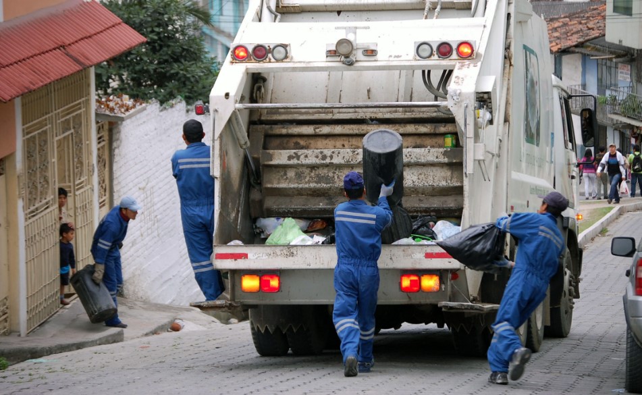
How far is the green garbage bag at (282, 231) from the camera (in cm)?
1543.5
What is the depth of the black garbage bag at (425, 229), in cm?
1514.8
